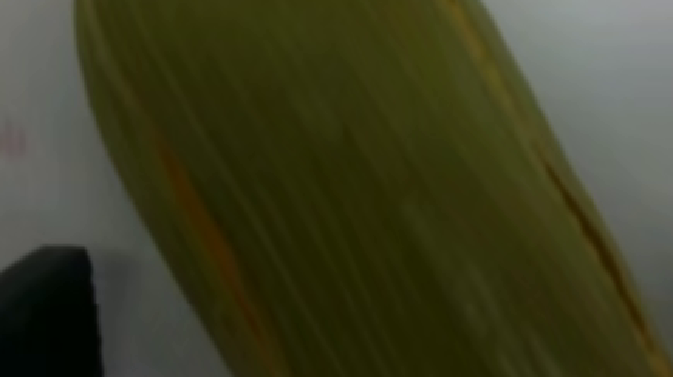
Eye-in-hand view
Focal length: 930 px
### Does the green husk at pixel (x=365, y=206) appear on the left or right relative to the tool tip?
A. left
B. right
A

